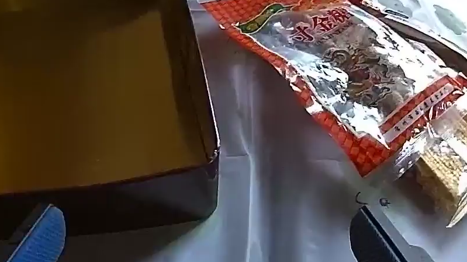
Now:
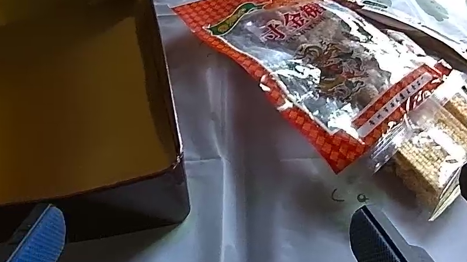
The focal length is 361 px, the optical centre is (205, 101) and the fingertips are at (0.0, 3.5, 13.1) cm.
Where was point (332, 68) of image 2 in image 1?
[359, 73]
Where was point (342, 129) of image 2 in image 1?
[369, 133]
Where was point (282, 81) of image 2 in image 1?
[311, 83]
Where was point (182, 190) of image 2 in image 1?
[212, 185]
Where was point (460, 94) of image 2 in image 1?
out of view
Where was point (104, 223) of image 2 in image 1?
[125, 217]
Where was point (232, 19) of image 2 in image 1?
[261, 18]
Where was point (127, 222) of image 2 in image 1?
[151, 215]
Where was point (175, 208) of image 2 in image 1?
[202, 203]
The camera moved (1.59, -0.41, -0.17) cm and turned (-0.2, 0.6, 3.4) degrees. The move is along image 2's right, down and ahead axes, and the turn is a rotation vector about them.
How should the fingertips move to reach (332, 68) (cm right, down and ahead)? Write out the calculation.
In image 1: (359, 73)
Lens distortion: too large to triangulate
Depth ≈ 25.2 cm
Right of the camera ≈ 9.3 cm
Down from the camera ≈ -2.4 cm
From the fingertips = (right, down, depth) - fingertips = (9.3, -2.4, 25.2) - (0.0, 3.5, 13.1) = (9.3, -5.9, 12.1) cm
Between the fingers? no
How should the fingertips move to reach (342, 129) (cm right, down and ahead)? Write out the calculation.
In image 1: (369, 133)
Lens distortion: too large to triangulate
Depth ≈ 21.6 cm
Right of the camera ≈ 8.6 cm
Down from the camera ≈ 1.7 cm
From the fingertips = (right, down, depth) - fingertips = (8.6, 1.7, 21.6) - (0.0, 3.5, 13.1) = (8.6, -1.8, 8.5) cm
Between the fingers? no
